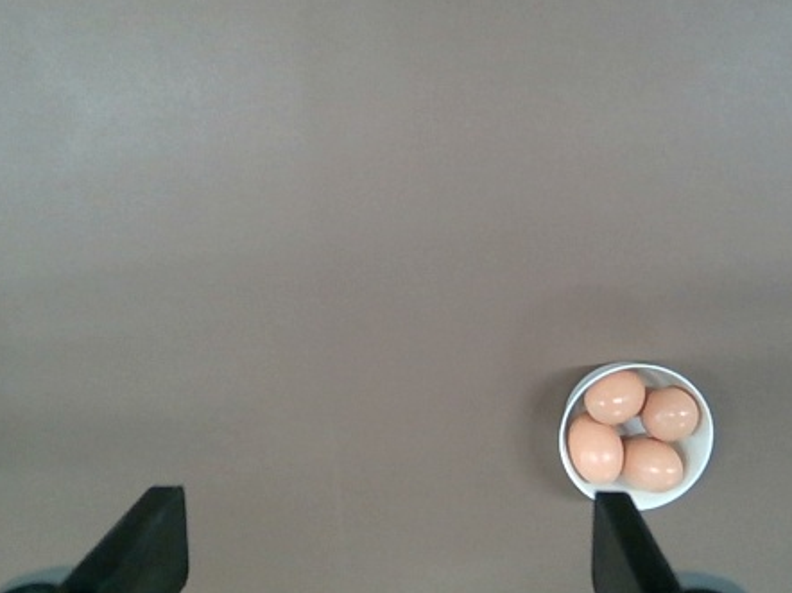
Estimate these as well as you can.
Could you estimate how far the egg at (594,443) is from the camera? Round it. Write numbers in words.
fifty-three centimetres

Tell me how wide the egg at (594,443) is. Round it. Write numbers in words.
four centimetres

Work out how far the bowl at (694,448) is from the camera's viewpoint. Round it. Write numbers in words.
fifty-three centimetres

